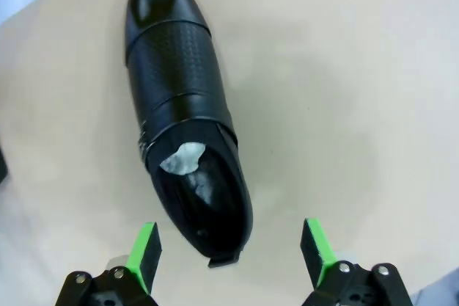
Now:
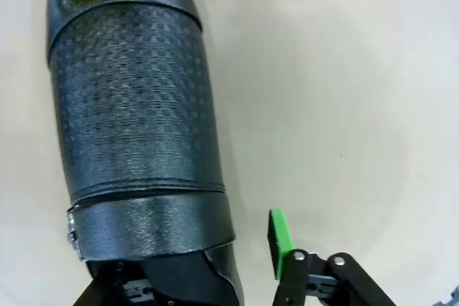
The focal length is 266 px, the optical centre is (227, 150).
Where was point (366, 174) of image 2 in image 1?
[331, 122]
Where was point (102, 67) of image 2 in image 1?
[164, 51]
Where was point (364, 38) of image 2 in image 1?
[305, 32]
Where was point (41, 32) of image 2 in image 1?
[112, 48]
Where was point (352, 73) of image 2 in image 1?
[302, 54]
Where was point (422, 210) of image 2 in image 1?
[393, 155]
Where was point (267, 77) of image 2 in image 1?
[250, 63]
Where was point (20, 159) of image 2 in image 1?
[90, 134]
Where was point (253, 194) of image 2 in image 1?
[253, 141]
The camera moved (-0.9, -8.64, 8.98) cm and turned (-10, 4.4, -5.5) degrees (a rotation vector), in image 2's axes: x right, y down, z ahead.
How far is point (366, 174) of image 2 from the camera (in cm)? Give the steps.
Same point in image 1: (331, 122)
Lens distortion: too large to triangulate
Depth by eye ≈ 18.3 cm
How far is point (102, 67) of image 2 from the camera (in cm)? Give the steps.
Same point in image 1: (164, 51)
Lens distortion: too large to triangulate
Depth by eye ≈ 8.8 cm
